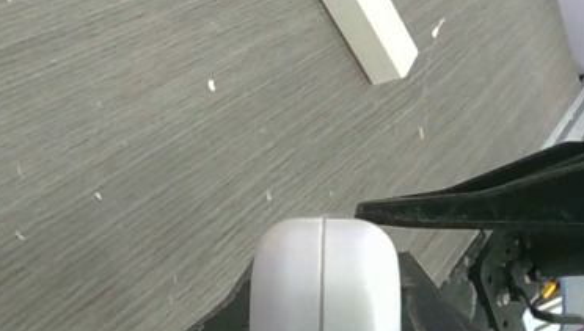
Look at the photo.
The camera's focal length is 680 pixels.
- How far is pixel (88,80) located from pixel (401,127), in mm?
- 226 mm.
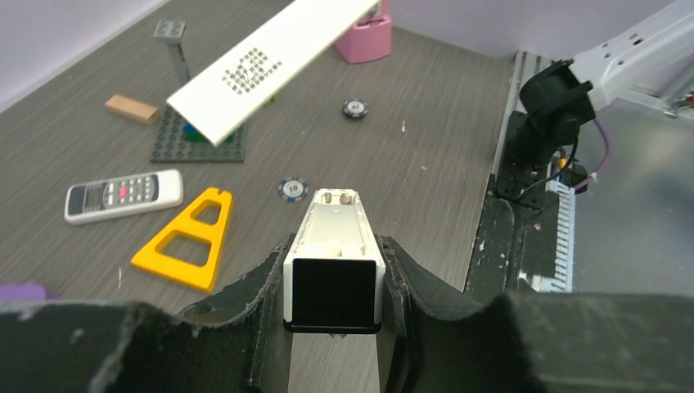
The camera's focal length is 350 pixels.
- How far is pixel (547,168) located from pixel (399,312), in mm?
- 557 mm.
